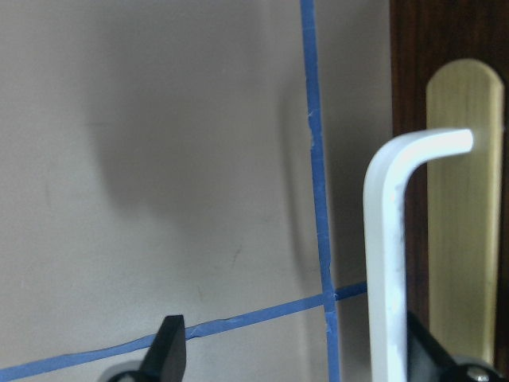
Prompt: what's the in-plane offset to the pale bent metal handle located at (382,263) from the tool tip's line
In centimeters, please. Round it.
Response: Right 4cm, up 3cm.

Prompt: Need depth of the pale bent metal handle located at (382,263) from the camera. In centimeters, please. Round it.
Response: 14cm.

